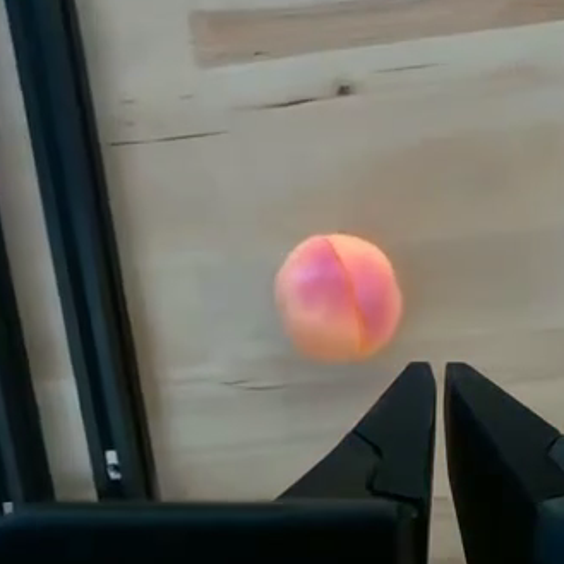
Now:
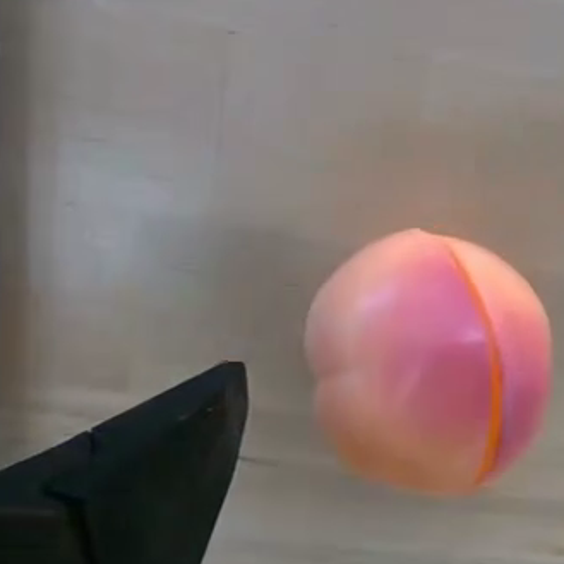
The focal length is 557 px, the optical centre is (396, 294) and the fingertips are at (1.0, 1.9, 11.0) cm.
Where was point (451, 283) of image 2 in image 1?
[328, 258]
